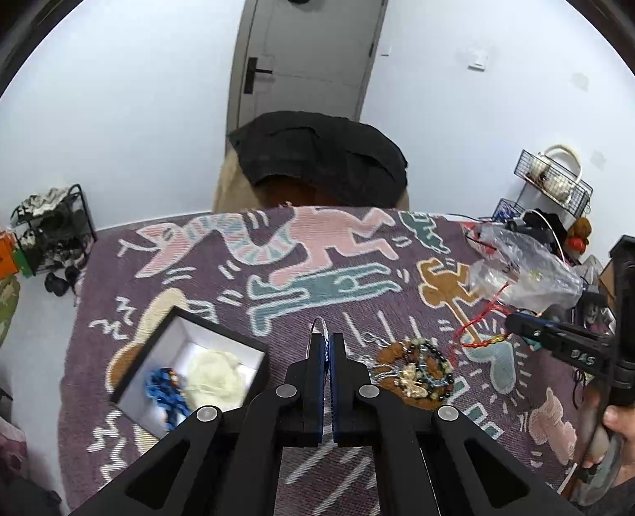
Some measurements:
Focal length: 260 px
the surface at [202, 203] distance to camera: 63.3 in
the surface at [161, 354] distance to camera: 7.8 in
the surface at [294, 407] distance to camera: 2.8 in
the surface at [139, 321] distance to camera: 9.9 in
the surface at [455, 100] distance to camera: 35.2 in
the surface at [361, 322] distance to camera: 12.4 in
